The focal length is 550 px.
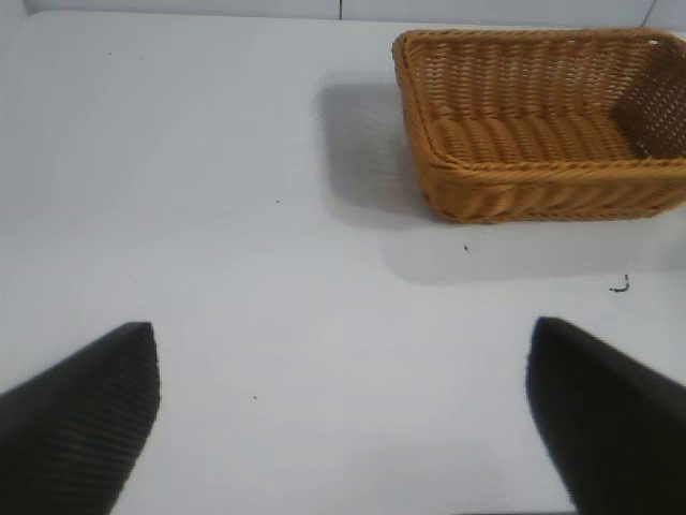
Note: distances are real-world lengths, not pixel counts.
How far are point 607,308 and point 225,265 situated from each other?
303 millimetres

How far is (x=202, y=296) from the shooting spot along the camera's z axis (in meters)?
0.422

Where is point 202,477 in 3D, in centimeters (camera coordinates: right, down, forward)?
(-9.1, 14.4, 34.3)

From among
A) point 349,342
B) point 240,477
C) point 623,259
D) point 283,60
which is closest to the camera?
point 240,477

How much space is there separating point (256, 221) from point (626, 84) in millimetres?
390

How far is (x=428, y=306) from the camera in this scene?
42.8 cm

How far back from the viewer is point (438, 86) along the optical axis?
21.30 inches

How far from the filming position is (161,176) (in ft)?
1.630

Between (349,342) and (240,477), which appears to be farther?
(349,342)

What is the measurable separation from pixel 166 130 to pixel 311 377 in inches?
11.57

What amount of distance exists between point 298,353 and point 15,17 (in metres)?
0.533

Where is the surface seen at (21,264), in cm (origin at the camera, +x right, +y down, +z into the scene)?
(-25.5, 1.6, 43.4)

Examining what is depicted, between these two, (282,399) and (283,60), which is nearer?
(282,399)

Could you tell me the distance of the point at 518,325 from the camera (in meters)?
0.422

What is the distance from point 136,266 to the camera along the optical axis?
0.437m

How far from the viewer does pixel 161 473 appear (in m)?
0.344

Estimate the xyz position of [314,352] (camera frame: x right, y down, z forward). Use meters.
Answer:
(-0.025, 0.078, 0.398)

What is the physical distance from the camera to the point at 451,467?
1.163 ft

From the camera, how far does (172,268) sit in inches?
17.19

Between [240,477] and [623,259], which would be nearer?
[240,477]

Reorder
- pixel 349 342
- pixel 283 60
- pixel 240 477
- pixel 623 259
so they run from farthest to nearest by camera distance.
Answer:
pixel 283 60
pixel 623 259
pixel 349 342
pixel 240 477

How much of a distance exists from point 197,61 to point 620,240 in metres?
0.465

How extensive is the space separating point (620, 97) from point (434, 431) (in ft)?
1.309
